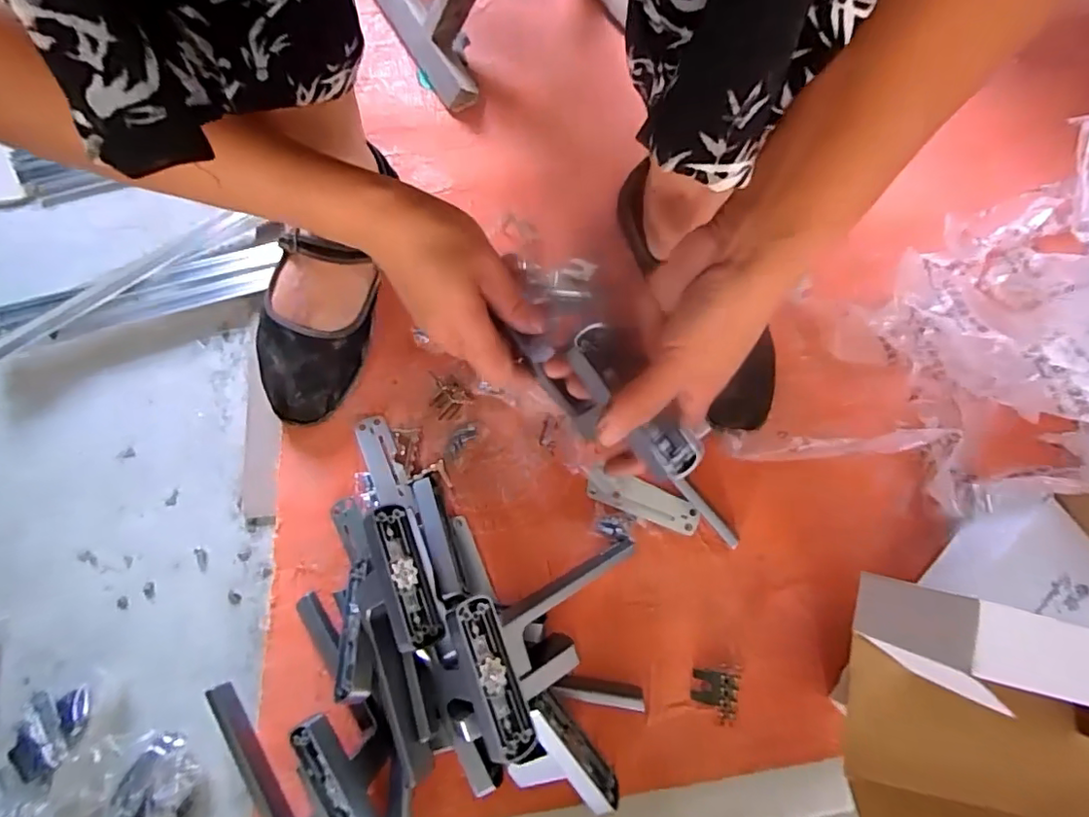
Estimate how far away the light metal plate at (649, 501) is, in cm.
46.3
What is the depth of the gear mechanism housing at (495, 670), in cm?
36.5
